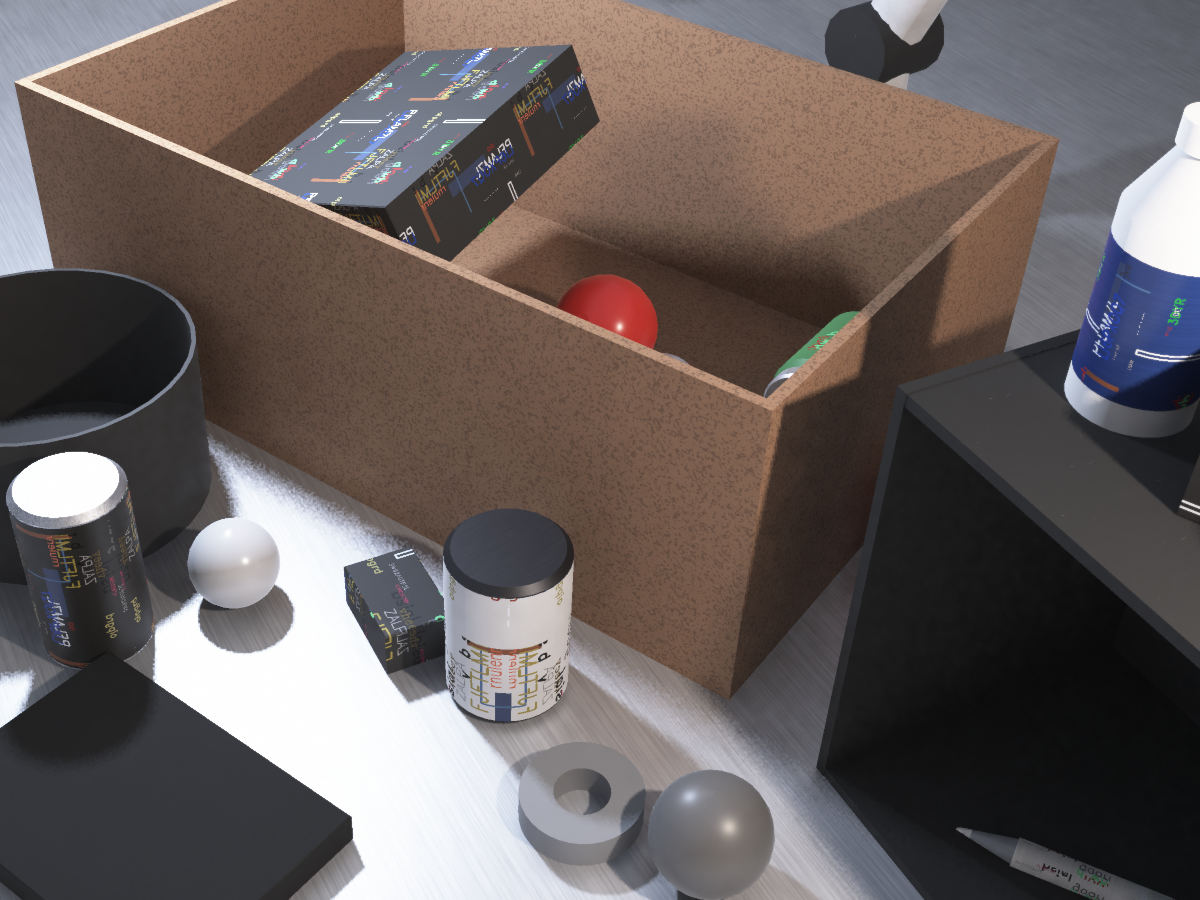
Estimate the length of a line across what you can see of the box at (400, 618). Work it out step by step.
Physical size ≈ 7.4 cm
Edge pixels: (379, 556), (416, 664)
Size in pixels = √((416 - 379)² + (664 - 556)²) = 114 px
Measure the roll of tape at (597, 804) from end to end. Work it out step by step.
Physical size ≈ 6.9 cm
Edge pixels: (518, 804), (644, 804)
Size in pixels = 644 - 518 = 126 px
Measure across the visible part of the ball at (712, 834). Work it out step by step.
Physical size ≈ 6.5 cm
Edge pixels: (648, 834), (774, 834)
Size in pixels = 774 - 648 = 126 px
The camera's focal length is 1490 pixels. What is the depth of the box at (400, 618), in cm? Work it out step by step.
Depth = focal length × physical size / size in pixels = 1490 × 7.4 / 114 = 96.7 cm
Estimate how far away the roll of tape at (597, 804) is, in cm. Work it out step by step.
Depth = focal length × physical size / size in pixels = 1490 × 6.9 / 126 = 81.6 cm
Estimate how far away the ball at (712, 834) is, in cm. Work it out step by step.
Depth = focal length × physical size / size in pixels = 1490 × 6.5 / 126 = 76.9 cm
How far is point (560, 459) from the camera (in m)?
0.882
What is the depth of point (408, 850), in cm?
80.6
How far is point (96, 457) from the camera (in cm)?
86.3
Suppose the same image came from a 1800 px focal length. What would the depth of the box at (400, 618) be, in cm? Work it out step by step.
Depth = focal length × physical size / size in pixels = 1800 × 7.4 / 114 = 116.8 cm
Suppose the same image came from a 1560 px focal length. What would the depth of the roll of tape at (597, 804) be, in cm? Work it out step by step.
Depth = focal length × physical size / size in pixels = 1560 × 6.9 / 126 = 85.4 cm
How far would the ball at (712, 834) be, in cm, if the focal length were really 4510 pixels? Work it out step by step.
Depth = focal length × physical size / size in pixels = 4510 × 6.5 / 126 = 232.7 cm
